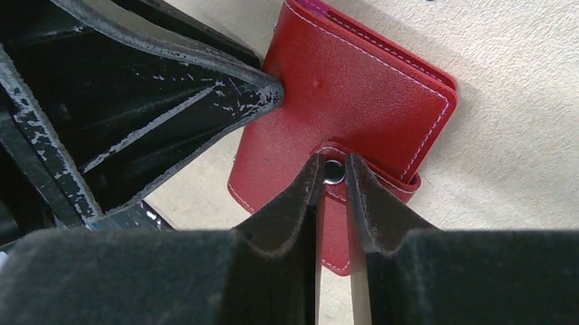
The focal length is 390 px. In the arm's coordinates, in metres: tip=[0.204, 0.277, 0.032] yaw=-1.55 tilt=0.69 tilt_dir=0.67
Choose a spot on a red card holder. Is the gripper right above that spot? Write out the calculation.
Red card holder: at (369, 100)
Where the gripper would land: (341, 154)
Gap right in the image ~ 0.009 m
Gap up in the image ~ 0.022 m
Image right, in the arm's axes = (cos(yaw), sin(yaw)) = (cos(-1.55), sin(-1.55)) = (0.021, -1.000)
Image up, in the arm's axes = (-sin(yaw), cos(yaw)) = (1.000, 0.021)
Move = gap right * image right + gap up * image up = 0.009 * (0.021, -1.000) + 0.022 * (1.000, 0.021) = (0.022, -0.009) m
Goal = tip + move = (0.204, 0.277) + (0.022, -0.009) = (0.226, 0.268) m
Distance to move = sqrt(0.022**2 + (-0.009)**2) = 0.024 m
Lined up (within 0.02 m)? 0.024 >= 0.02, so no
